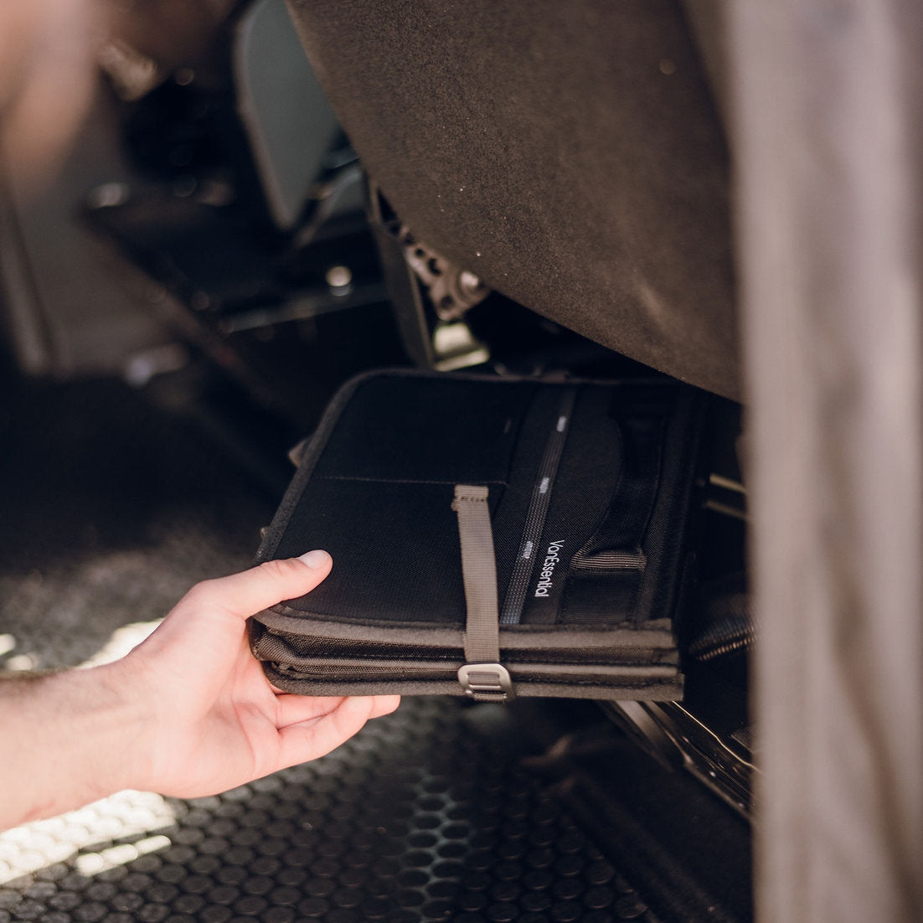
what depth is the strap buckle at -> Close to 719 mm.
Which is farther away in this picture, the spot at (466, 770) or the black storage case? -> That's the spot at (466, 770).
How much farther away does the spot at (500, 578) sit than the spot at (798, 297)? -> 239 mm behind.
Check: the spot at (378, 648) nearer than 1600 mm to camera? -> Yes.
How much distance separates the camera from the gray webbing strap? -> It's roughly 722 mm from the lens.
